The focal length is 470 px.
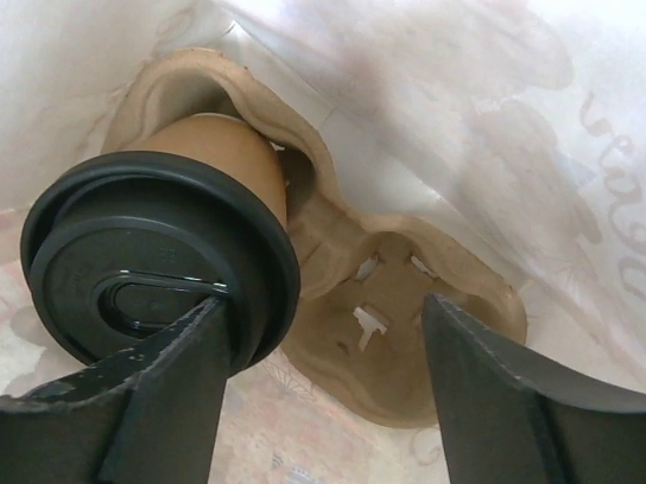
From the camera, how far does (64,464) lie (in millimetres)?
57

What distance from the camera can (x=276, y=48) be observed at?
24.0 centimetres

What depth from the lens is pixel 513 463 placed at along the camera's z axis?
7.6cm

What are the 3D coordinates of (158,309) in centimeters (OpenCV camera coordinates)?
(-5.1, 2.1, 14.4)

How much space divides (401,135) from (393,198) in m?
0.03

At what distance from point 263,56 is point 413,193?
108 mm

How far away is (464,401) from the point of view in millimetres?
103

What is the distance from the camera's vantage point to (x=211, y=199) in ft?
0.46

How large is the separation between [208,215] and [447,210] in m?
0.15

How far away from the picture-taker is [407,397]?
240 millimetres

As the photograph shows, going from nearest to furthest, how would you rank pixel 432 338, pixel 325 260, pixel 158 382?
pixel 158 382 → pixel 432 338 → pixel 325 260

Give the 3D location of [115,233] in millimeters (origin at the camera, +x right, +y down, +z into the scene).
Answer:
(-59, -3, 133)

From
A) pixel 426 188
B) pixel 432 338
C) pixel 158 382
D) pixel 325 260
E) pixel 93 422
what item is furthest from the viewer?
pixel 426 188

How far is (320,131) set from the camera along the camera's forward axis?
24.7 centimetres

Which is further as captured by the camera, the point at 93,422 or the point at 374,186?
the point at 374,186

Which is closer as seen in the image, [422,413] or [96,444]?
[96,444]

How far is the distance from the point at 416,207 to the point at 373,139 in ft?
0.14

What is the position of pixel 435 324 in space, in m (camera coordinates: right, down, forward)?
(0.032, 0.024, 0.133)

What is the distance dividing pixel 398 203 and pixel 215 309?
5.77 inches

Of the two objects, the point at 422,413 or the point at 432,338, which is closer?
the point at 432,338

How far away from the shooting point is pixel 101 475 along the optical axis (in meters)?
0.07

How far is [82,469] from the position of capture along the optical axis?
2.40 inches

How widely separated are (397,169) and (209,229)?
13.9cm
